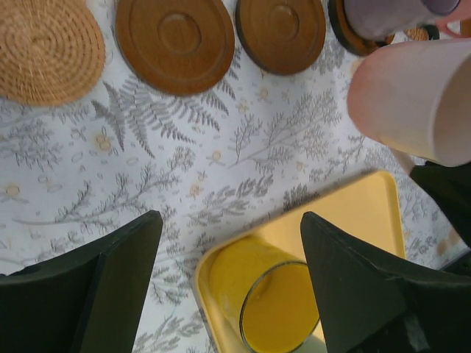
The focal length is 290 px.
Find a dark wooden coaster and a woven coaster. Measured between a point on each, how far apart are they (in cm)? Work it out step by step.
Dark wooden coaster: at (177, 43), depth ≈ 26.2 cm
Woven coaster: at (51, 38), depth ≈ 22.1 cm
Offset in the image plane ≈ 9.1 cm
Depth offset = 26.2 - 22.1 = 4.1 cm
Distance = sqrt(offset in the image plane^2 + depth offset^2) = sqrt(9.1^2 + 4.1^2) = 10.0 cm
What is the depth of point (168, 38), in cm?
25.8
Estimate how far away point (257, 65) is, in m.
0.303
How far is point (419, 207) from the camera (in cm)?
45.2
